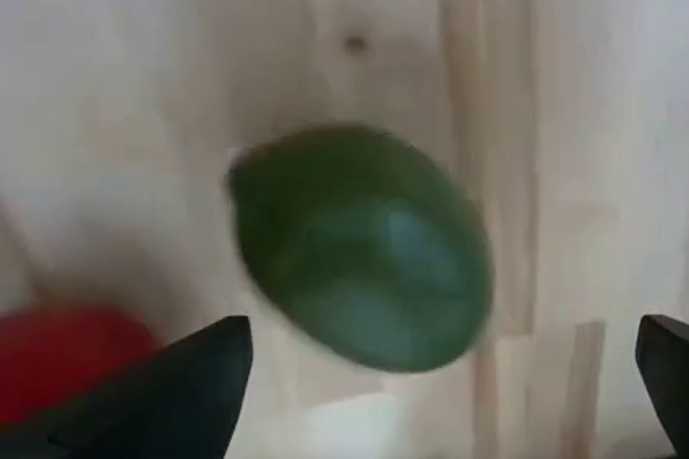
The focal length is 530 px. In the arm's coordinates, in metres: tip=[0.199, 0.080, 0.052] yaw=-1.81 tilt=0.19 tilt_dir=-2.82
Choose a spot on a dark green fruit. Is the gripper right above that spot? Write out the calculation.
Dark green fruit: pixel (365, 248)
Going straight down, the gripper lands at: (448, 303)
Gap right in the picture ≈ -0.018 m
Gap up in the picture ≈ 0.015 m
Picture right, in the arm's axes = (cos(yaw), sin(yaw)) = (cos(-1.81), sin(-1.81)) = (-0.237, -0.972)
Picture up, in the arm's axes = (-sin(yaw), cos(yaw)) = (0.972, -0.237)
Move = gap right × picture right + gap up × picture up = -0.018 × (-0.237, -0.972) + 0.015 × (0.972, -0.237) = (0.019, 0.014) m
Target = tip + move = (0.199, 0.080) + (0.019, 0.014) = (0.218, 0.094) m
Length of the move = √(0.019² + 0.014²) = 0.024 m
Lined up (within 0.02 m)? 0.024 ≥ 0.02, so no
